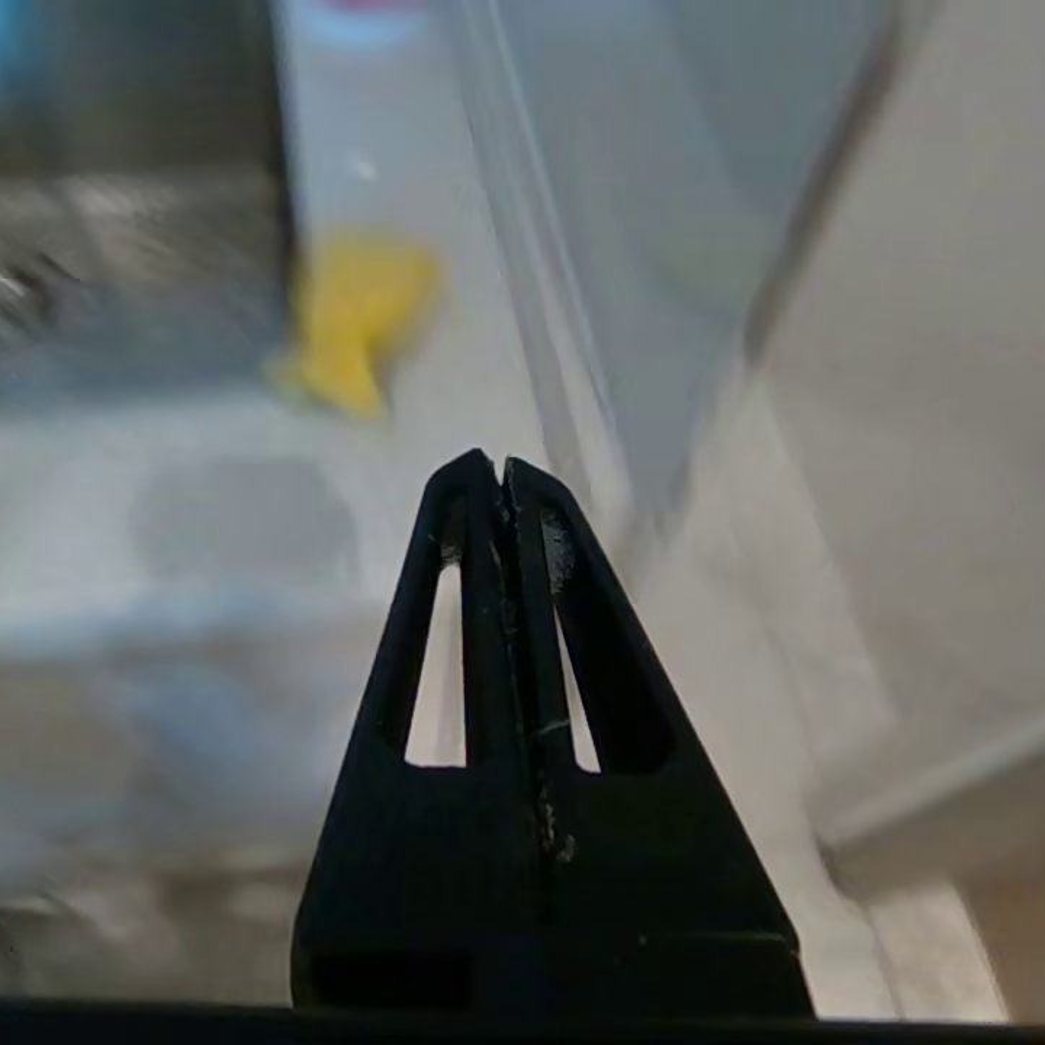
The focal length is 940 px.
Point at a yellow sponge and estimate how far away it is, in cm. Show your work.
Pixel: (369, 273)
Opposite edges: (297, 300), (405, 338)
Span in pixels = √((405 − 297)² + (338 − 300)²) = 114 px
Actual span ≈ 5.8 cm
Depth = focal length × actual span ÷ span in pixels = 940 × 5.8 ÷ 114 = 47.8 cm
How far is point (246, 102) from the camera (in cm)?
71.9
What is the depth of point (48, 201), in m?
0.771
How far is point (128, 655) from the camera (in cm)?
44.4
